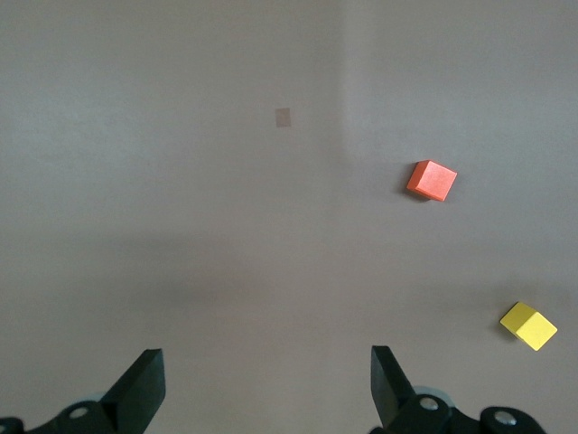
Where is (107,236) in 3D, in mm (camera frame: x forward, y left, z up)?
(597, 316, -26)

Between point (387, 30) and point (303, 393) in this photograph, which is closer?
point (387, 30)

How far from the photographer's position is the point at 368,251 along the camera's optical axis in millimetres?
599

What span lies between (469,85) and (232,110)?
1.268 ft

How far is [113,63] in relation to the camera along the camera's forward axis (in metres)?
0.561

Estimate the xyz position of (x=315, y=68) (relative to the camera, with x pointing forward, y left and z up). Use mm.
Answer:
(561, -38, 245)

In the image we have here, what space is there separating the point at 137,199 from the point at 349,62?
0.415 m

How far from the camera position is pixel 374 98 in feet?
1.858

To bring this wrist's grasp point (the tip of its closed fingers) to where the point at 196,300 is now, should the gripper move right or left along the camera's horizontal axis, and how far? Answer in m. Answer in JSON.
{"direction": "left", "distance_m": 0.157}

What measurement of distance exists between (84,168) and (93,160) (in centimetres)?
2.1

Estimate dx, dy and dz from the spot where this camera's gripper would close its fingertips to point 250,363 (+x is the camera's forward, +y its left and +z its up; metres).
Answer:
(0.461, 0.064, -0.192)

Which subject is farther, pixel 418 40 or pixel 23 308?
pixel 23 308

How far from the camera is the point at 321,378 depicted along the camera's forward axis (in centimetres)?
62.9

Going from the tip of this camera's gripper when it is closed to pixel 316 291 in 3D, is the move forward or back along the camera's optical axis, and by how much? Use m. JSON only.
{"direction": "forward", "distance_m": 0.444}

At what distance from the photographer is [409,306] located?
2.007ft

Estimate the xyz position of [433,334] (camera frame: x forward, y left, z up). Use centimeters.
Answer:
(61.8, -25.2, -20.2)

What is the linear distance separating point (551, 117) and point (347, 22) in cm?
36.9

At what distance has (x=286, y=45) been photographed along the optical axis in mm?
556

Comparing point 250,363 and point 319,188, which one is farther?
point 250,363

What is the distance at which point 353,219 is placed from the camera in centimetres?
59.2

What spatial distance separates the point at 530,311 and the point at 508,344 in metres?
0.081

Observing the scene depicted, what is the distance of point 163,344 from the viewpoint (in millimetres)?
622

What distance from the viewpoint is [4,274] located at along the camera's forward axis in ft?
1.989

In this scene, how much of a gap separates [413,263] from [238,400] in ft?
1.307

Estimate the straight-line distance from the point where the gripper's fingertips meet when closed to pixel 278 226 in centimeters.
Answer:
43.3
